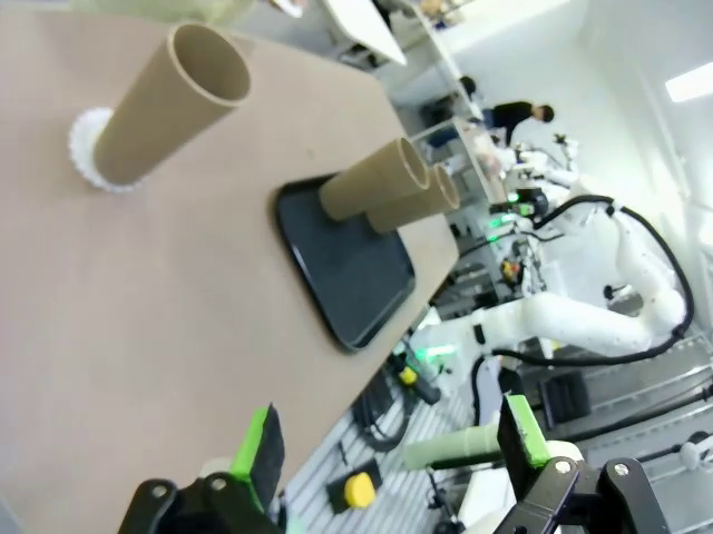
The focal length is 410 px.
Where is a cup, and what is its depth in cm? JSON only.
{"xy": [394, 172], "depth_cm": 55.3}
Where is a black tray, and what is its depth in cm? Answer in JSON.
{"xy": [358, 269], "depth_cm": 66.6}
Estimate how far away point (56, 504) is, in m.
0.203
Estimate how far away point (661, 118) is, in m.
3.228
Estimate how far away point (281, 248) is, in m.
0.524
